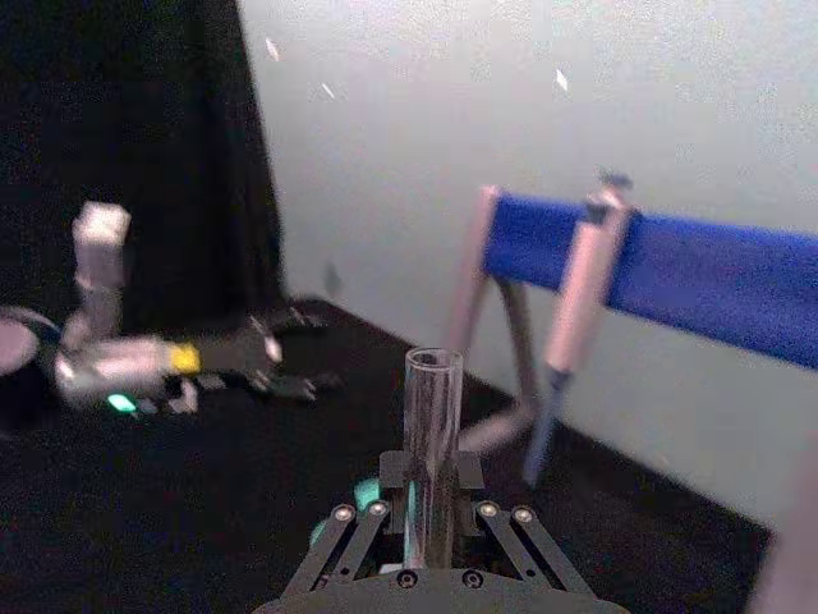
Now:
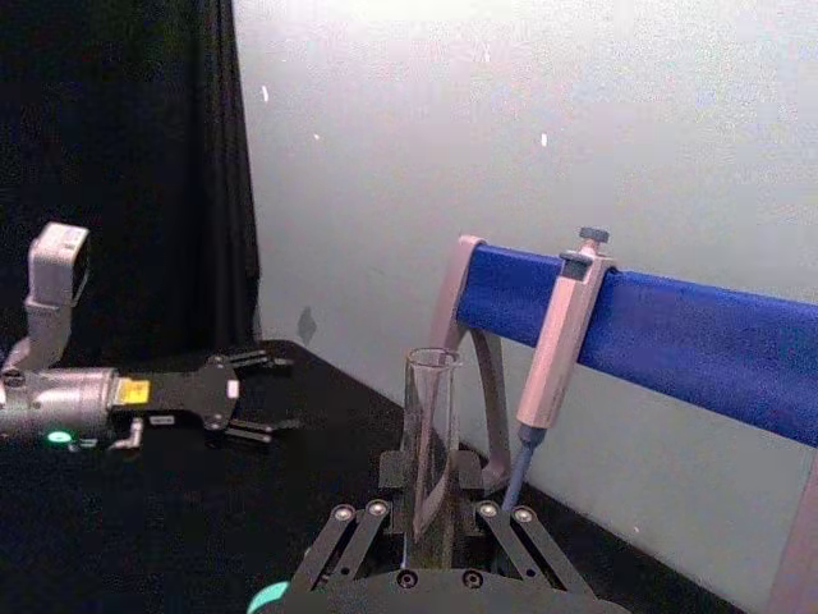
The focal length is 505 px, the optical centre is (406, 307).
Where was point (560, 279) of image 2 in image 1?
[584, 229]
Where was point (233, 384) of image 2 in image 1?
[274, 347]
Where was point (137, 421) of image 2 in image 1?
[186, 381]
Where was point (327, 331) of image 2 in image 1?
[354, 285]
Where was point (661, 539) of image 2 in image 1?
[687, 467]
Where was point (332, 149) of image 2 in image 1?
[347, 102]
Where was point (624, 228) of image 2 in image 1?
[647, 168]
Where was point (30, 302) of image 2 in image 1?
[79, 279]
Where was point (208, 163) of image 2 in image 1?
[224, 124]
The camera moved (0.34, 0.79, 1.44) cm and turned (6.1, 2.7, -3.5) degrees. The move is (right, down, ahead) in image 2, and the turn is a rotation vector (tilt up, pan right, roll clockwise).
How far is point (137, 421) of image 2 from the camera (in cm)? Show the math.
In image 1: (186, 381)
Lens distortion: small
Corrected for the turn = (186, 381) rotated by (-6.1, -2.7, 3.5) degrees = (146, 424)
Parallax in x = 146 - 137 = 9 px, too small to triangulate
Depth by eye ≈ 40.0 cm
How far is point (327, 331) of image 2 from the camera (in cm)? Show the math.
In image 1: (354, 285)
Lens distortion: small
Corrected for the turn = (354, 285) rotated by (-6.1, -2.7, 3.5) degrees = (330, 335)
Parallax in y = 335 - 331 = 4 px, too small to triangulate
Depth by eye ≈ 86.4 cm
